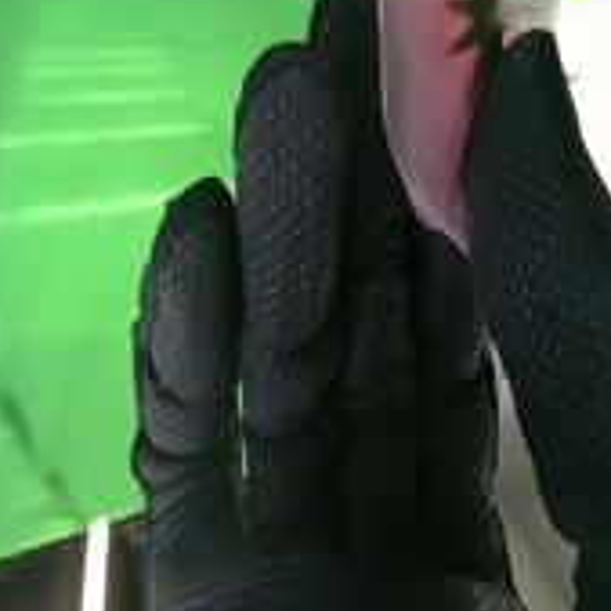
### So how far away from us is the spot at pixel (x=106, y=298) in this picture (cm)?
The spot at pixel (x=106, y=298) sits about 114.8 cm away.

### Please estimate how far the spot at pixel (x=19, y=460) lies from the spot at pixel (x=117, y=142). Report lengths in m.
About 0.557 m, straight-line.

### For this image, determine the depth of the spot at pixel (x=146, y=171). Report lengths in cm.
It's about 111.9 cm away.

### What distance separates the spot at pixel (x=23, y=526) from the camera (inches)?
Roughly 46.6 in.

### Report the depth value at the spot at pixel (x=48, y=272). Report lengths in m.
It's about 1.075 m away.

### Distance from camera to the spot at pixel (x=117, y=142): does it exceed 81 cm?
yes

